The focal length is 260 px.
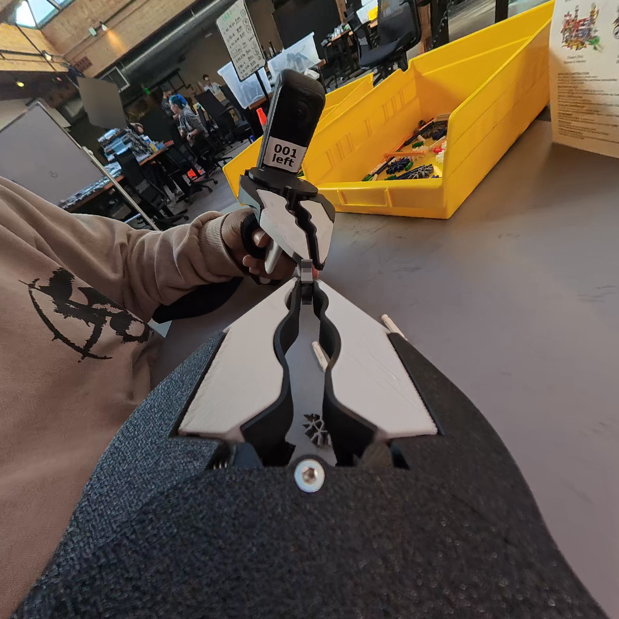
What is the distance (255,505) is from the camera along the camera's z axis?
0.156ft

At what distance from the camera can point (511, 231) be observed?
23.7cm

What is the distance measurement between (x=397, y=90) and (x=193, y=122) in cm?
471.0

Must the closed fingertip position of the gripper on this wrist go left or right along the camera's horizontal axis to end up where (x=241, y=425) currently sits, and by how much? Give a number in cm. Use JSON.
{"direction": "left", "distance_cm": 1.7}

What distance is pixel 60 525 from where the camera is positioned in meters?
0.189

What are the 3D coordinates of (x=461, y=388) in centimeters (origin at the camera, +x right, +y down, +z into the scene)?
(9.9, 5.2, 16.9)

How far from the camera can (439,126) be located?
0.430 meters

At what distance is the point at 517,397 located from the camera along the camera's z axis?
0.153 metres

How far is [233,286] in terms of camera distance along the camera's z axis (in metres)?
0.379

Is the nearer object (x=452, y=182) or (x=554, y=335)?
(x=554, y=335)

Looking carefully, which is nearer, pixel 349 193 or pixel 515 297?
pixel 515 297

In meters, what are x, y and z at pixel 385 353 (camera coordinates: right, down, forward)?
(0.025, 0.015, 0.087)

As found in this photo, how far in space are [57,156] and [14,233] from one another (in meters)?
2.894

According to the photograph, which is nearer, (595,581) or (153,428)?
(153,428)

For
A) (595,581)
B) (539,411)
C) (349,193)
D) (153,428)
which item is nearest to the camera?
(153,428)

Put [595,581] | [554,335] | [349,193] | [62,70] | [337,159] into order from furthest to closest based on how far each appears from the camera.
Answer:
[62,70]
[337,159]
[349,193]
[554,335]
[595,581]

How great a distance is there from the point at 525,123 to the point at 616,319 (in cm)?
29.8

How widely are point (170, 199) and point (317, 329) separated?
516.8 cm

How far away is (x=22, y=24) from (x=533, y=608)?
8.345 m

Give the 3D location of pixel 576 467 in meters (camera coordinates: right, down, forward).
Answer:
(0.129, 0.076, 0.125)

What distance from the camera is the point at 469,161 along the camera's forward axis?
0.859 feet

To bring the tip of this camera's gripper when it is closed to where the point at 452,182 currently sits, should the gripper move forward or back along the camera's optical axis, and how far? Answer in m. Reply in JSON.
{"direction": "forward", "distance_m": 0.100}

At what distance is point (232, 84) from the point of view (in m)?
2.288

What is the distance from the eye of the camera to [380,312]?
24.0 cm

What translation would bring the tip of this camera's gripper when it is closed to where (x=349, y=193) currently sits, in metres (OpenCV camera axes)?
(0.051, -0.133, 0.177)

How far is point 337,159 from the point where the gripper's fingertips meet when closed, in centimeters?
32.8

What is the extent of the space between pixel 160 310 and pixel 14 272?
163mm
